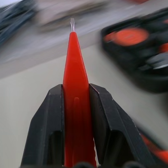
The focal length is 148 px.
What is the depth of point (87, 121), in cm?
7.9
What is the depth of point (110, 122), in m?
0.06
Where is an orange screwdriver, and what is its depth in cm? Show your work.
Position in the image: (74, 85)
Opposite edges: (63, 93), (89, 92)
Size in the image = √((89 − 63)² + (93 − 92)²) = 26 px
Real size ≈ 1.5 cm
Depth = focal length × real size / size in the image = 148 × 1.5 / 26 = 8.5 cm
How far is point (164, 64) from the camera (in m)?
0.18
